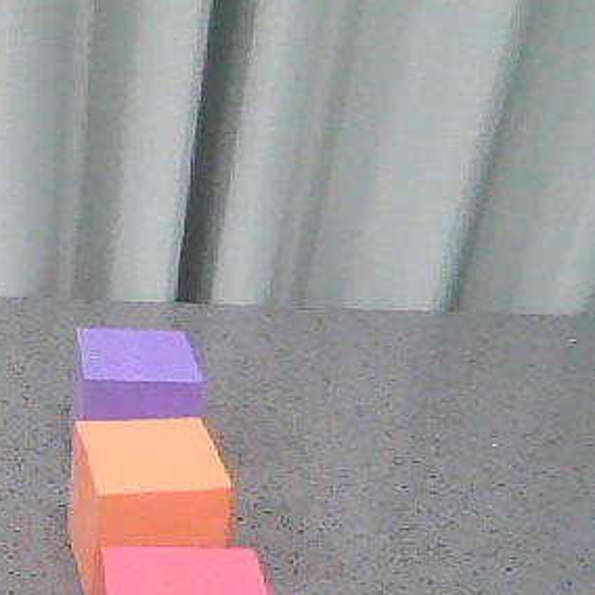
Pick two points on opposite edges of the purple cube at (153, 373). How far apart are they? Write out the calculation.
Physical size ~ 6.3 cm
Opposite edges: (76, 373), (200, 373)
Size in pixels = 200 - 76 = 124 px
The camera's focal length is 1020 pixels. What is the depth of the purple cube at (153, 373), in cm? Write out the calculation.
Distance from the camera = focal length * physical size / size in pixels = 1020 * 6.3 / 124 = 51.8 cm
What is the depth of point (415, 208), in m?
0.750
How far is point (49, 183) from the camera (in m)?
0.704
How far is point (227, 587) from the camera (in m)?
0.373
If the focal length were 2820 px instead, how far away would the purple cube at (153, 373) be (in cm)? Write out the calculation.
Distance from the camera = focal length * physical size / size in pixels = 2820 * 6.3 / 124 = 143.3 cm
